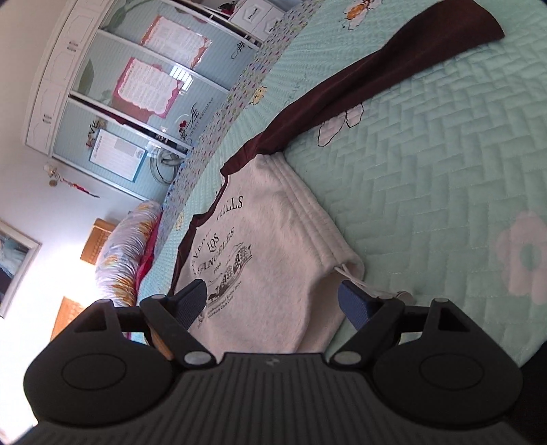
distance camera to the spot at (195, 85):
81.1 inches
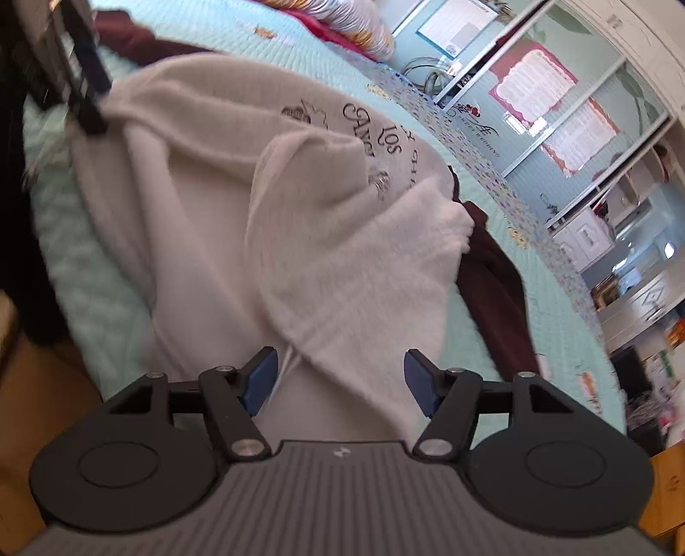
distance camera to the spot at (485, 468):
1.8 inches
